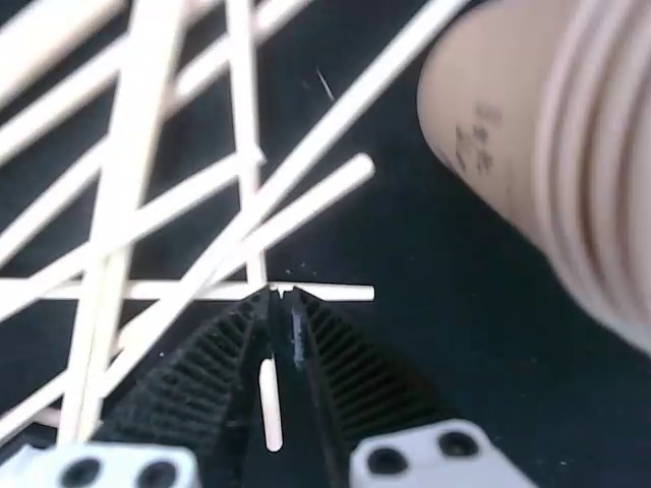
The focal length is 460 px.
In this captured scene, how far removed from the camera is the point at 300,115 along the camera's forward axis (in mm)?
138

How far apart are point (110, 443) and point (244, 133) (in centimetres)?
8.9

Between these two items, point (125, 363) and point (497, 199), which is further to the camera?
point (125, 363)

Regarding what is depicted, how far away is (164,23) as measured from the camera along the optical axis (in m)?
0.12

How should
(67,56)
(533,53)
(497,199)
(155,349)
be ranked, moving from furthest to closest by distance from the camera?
1. (155,349)
2. (67,56)
3. (497,199)
4. (533,53)

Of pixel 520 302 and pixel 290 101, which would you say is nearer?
pixel 290 101

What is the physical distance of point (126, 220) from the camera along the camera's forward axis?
0.14 meters

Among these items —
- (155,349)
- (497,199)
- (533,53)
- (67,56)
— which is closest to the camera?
(533,53)

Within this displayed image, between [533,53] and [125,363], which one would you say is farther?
[125,363]

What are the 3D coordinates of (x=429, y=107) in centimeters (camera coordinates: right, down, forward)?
(2.6, -3.8, 12.7)

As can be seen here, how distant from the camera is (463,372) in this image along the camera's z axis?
17.4cm

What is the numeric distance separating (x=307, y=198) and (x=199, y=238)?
0.04 meters

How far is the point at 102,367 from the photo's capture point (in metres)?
0.15

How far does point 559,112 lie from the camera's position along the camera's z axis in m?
0.07

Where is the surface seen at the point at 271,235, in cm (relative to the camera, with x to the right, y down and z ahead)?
(-2.1, -0.3, 14.8)

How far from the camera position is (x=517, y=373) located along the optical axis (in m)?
0.18

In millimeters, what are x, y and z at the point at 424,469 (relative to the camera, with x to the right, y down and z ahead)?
(14, 36, 73)

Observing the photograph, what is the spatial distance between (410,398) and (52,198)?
4.72 inches

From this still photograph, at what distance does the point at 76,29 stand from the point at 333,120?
0.07m

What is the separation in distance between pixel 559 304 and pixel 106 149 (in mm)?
161

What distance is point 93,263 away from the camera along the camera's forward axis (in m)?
0.14

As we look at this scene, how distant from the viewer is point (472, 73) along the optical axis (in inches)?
3.84

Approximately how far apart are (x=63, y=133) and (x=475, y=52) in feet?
0.38
